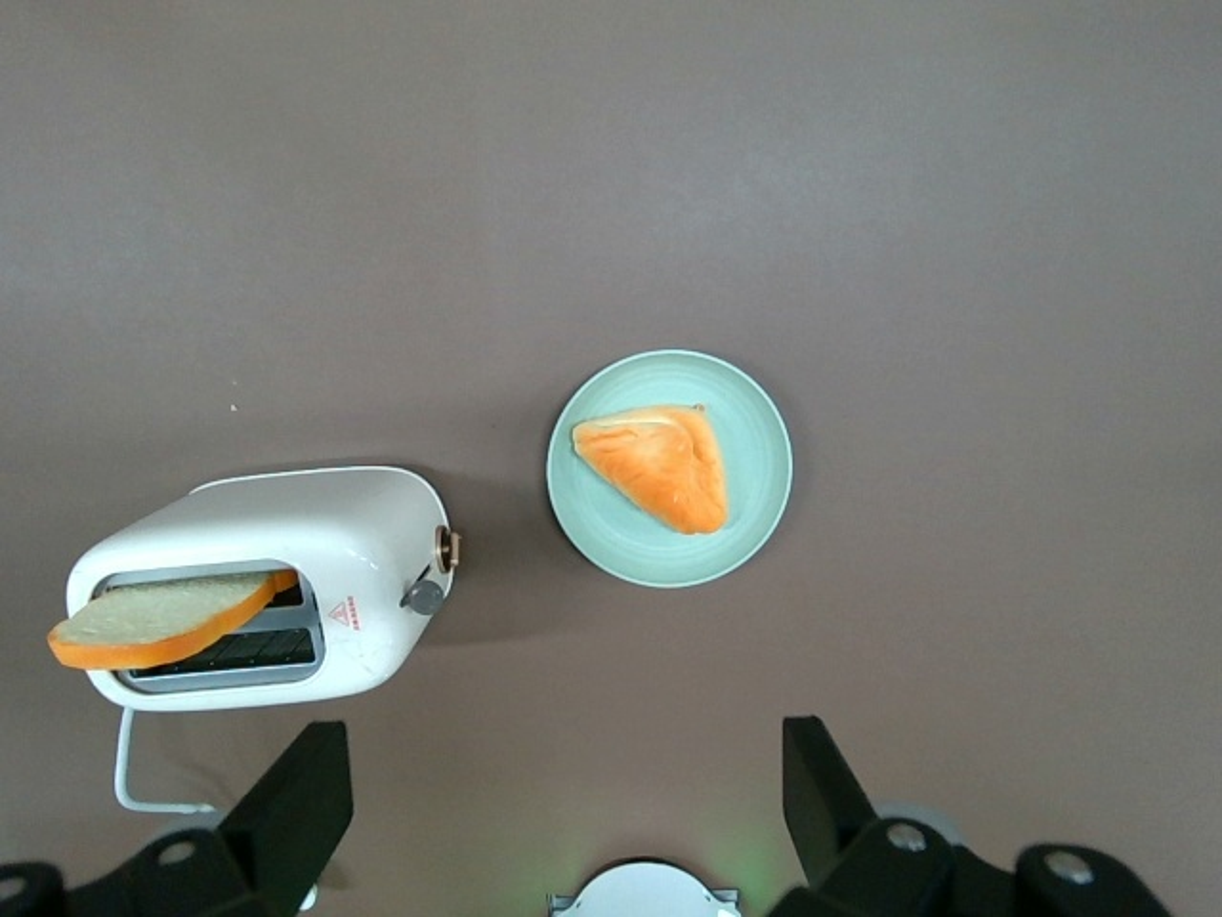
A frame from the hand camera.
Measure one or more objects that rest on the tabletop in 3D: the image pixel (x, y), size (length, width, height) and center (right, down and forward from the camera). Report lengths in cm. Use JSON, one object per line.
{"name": "light green plate", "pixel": [619, 539], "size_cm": [19.8, 19.5, 1.8], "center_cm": [4.9, 1.0, 61.6]}

